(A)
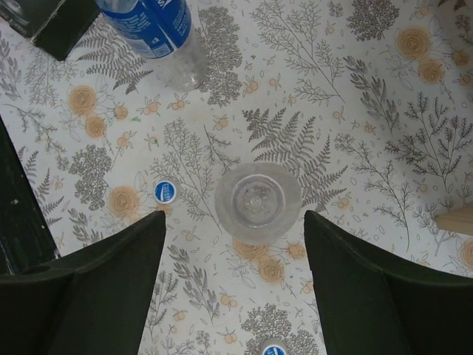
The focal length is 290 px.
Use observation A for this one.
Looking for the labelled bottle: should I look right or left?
Left.
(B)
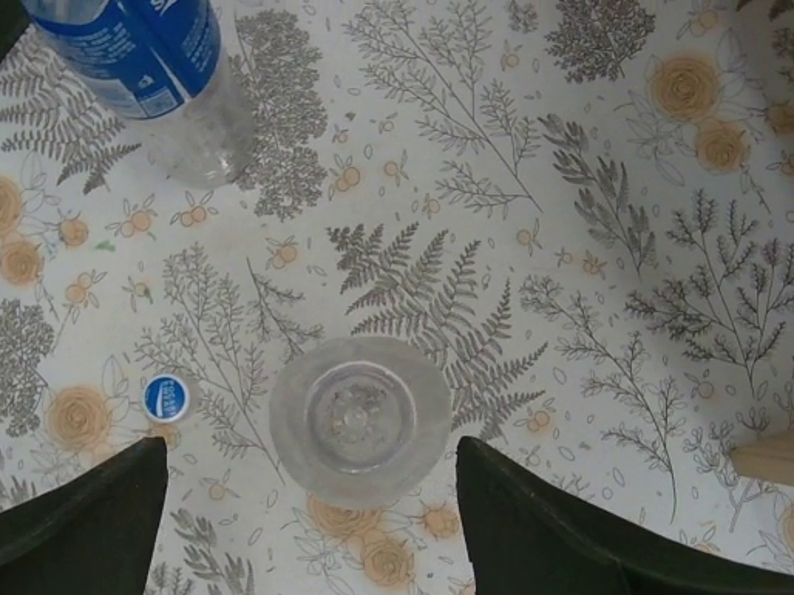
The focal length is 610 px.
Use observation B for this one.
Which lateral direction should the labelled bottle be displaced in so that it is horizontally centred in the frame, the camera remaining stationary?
Right.
